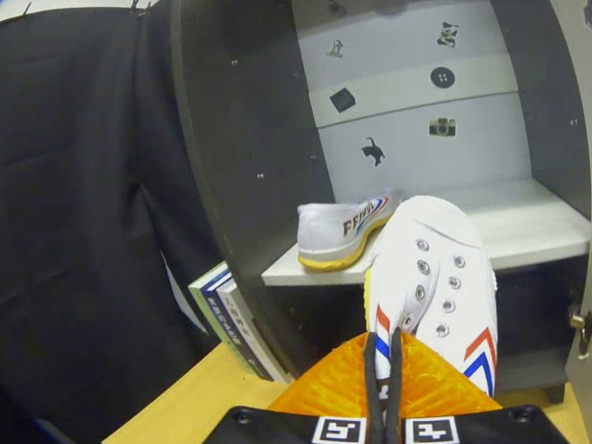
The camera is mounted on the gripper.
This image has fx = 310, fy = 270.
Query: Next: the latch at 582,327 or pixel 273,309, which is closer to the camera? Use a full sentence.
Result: Of pixel 273,309 and the latch at 582,327, the one nearer the lens is the latch at 582,327.
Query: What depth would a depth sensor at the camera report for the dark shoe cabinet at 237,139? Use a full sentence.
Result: In this image, the depth of the dark shoe cabinet at 237,139 is roughly 33.2 centimeters.
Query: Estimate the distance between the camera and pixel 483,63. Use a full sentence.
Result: Relative to the camera, pixel 483,63 sits at a depth of 36.1 centimeters.
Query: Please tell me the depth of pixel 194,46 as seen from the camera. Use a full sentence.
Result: In this image, the depth of pixel 194,46 is roughly 27.1 centimeters.
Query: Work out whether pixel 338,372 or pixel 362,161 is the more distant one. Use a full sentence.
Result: Between pixel 338,372 and pixel 362,161, the one lying at greater depth is pixel 362,161.
